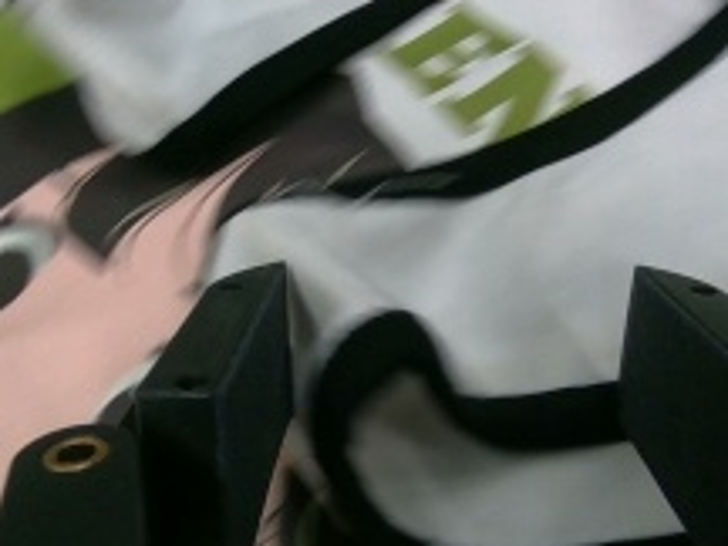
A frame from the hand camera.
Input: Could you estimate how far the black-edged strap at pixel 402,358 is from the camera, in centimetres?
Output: 9.4
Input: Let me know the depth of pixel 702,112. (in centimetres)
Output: 13.3
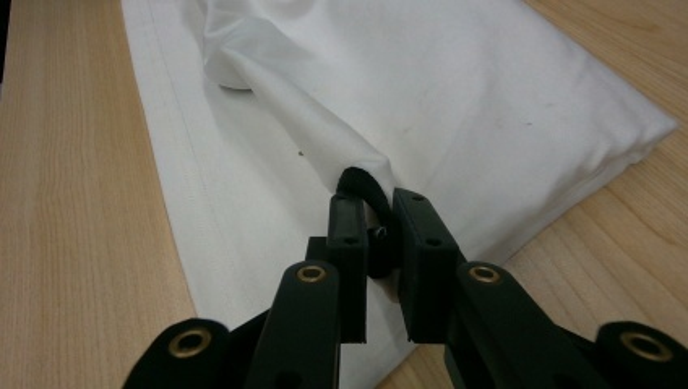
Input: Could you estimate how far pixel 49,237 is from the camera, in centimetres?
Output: 15.9
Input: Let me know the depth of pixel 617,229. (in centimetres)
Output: 13.4
